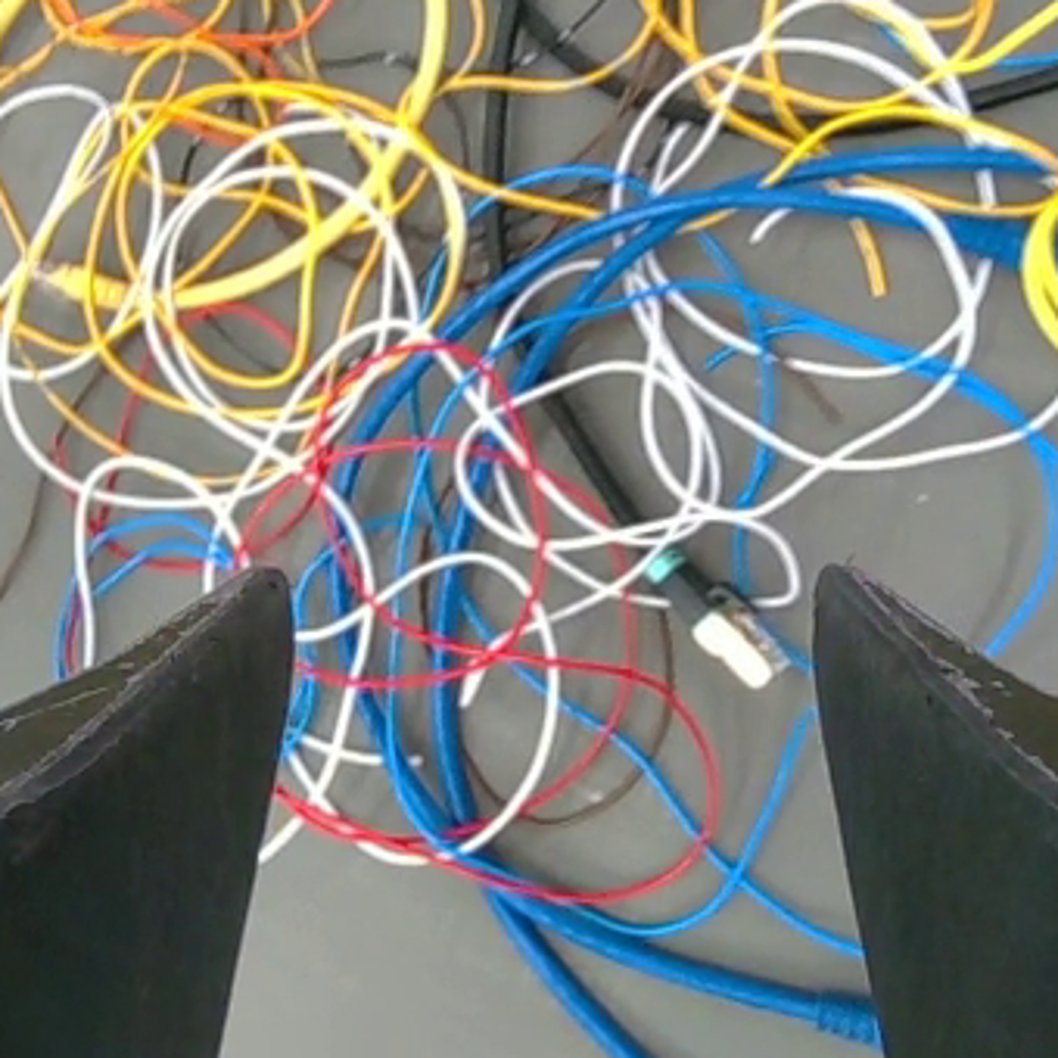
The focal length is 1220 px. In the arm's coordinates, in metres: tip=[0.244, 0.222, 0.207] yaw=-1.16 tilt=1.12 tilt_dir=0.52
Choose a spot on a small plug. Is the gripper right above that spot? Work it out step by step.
Small plug: pixel (739, 648)
Where the gripper would land: (715, 666)
Error right in the picture: about 0.007 m
Error up in the picture: about 0.004 m
Picture right, in the arm's axes = (cos(yaw), sin(yaw)) = (cos(-1.16), sin(-1.16)) = (0.399, -0.917)
Picture up, in the arm's axes = (-sin(yaw), cos(yaw)) = (0.917, 0.399)
Move = error right * picture right + error up * picture up = 0.007 * (0.399, -0.917) + 0.004 * (0.917, 0.399) = (0.006, -0.005) m
New position = tip + move = (0.244, 0.222) + (0.006, -0.005) = (0.250, 0.217) m
Length of the move = sqrt(0.006^2 + (-0.005)^2) = 0.008 m
Lined up (within 0.02 m)? 0.008 < 0.02, so yes
